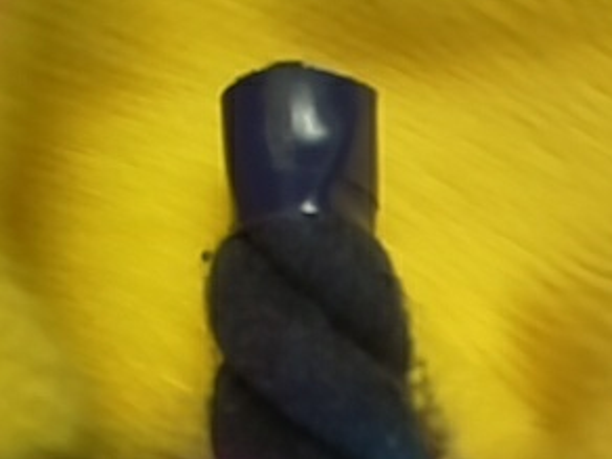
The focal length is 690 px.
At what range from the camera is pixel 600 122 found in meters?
0.075

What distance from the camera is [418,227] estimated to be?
7.8cm

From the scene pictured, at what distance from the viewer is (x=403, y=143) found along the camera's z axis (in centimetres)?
7.9

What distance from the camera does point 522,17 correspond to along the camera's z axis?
74mm

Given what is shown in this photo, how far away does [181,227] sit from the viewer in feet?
0.259

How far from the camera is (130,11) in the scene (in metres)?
0.078

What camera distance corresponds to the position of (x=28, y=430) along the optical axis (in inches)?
2.68
